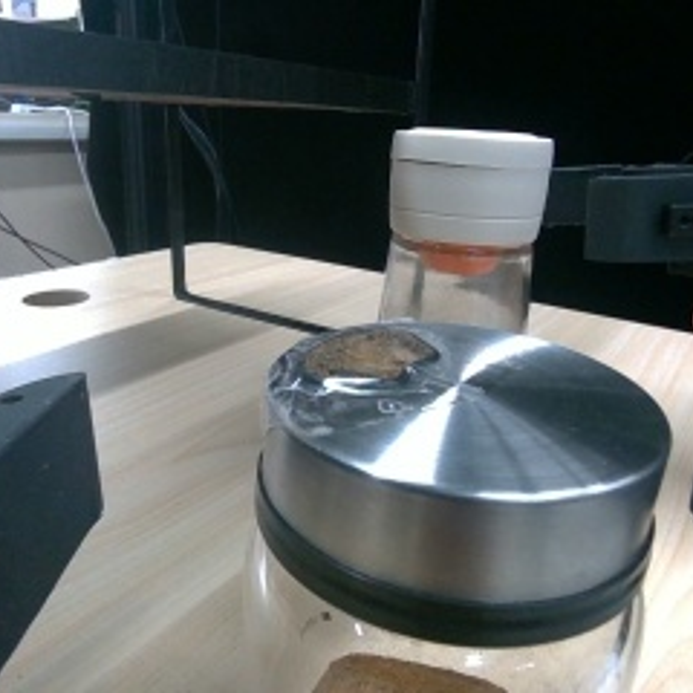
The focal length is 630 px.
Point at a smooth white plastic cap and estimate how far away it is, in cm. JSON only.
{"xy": [469, 174], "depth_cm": 21.1}
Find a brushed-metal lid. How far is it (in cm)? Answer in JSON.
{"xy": [466, 446], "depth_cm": 8.4}
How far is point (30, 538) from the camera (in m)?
0.08
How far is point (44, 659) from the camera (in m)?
0.18
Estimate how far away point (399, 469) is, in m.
0.08
